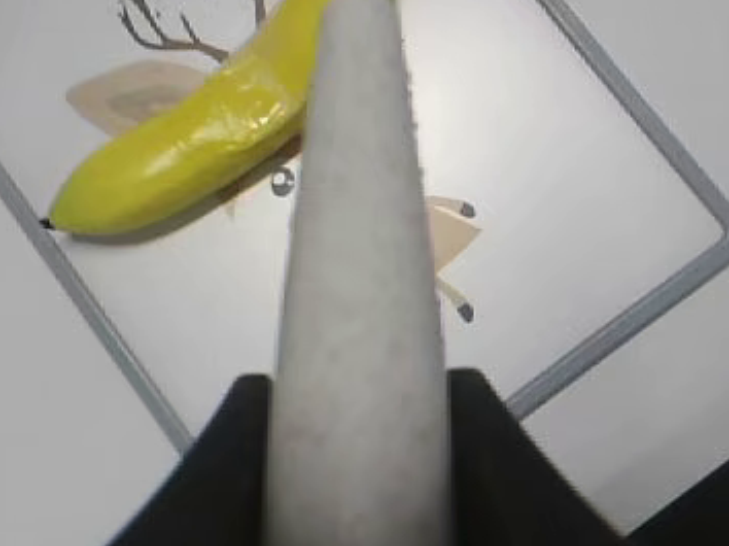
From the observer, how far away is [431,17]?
387 millimetres

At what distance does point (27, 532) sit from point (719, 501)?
10.39 inches

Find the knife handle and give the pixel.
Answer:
[365, 285]

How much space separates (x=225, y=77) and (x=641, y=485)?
215 millimetres

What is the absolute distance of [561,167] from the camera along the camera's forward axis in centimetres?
37.9

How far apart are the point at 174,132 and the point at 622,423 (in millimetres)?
197

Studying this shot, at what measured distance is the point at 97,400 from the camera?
1.319 feet

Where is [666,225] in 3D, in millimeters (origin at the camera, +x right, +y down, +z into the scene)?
(112, -18, 373)

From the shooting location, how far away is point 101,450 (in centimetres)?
40.1

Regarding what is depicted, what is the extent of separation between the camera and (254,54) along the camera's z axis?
370 mm

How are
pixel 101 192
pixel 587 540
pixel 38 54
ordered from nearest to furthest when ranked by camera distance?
pixel 587 540, pixel 101 192, pixel 38 54

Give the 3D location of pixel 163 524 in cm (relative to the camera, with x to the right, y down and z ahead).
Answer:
(-1.7, 2.1, 8.7)

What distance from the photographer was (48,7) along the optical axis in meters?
0.408

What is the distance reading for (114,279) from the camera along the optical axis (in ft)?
1.312

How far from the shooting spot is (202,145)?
0.366 m

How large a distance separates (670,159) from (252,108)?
15.6 centimetres

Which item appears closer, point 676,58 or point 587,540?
point 587,540
